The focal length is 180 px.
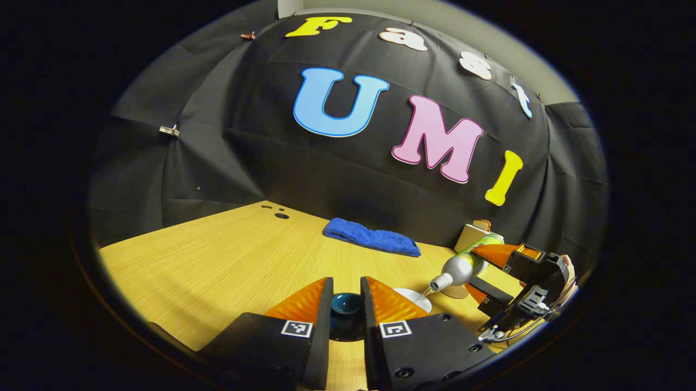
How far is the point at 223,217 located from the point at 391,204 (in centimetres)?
61.8

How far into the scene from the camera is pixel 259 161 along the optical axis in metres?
0.646

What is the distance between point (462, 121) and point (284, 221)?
87.0 centimetres

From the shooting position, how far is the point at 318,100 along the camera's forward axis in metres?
0.568

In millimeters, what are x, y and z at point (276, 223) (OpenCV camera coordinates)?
(-246, 89, 535)

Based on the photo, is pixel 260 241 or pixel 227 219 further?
pixel 227 219

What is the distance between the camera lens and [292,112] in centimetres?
58.0

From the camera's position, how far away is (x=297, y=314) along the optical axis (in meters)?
0.073

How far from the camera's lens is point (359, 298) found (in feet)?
0.364

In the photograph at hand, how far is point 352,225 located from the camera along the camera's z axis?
70.8 centimetres

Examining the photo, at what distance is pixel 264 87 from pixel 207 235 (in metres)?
0.670

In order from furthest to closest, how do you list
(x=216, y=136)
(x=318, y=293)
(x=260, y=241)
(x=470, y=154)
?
1. (x=470, y=154)
2. (x=216, y=136)
3. (x=260, y=241)
4. (x=318, y=293)

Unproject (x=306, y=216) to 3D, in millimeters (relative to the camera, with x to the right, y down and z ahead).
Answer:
(-192, 81, 725)

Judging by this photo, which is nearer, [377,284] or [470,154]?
[377,284]

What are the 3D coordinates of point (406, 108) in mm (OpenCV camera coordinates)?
(219, -413, 595)

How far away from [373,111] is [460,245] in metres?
0.812

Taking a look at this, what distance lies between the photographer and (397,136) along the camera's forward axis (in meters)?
0.629

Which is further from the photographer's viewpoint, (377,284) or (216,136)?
(216,136)

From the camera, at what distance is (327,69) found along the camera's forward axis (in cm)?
52.7

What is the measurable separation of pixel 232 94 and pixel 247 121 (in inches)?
7.19

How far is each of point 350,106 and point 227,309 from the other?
0.736 metres

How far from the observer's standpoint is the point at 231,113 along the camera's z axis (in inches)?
20.55

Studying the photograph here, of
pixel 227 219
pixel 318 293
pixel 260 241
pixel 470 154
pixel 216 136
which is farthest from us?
pixel 470 154
